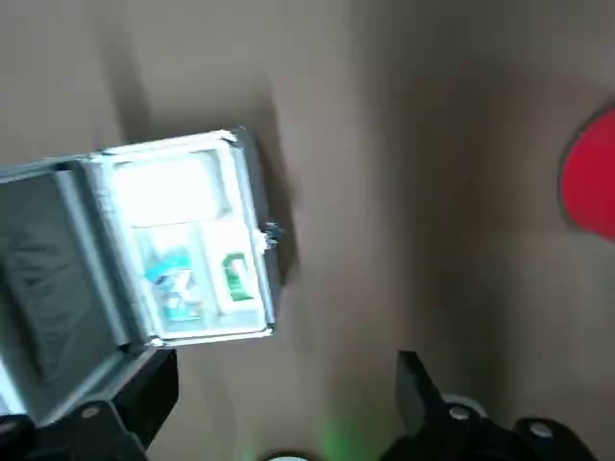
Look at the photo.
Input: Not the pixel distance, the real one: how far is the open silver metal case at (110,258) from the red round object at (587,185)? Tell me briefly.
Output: Straight line: 23.5 in.
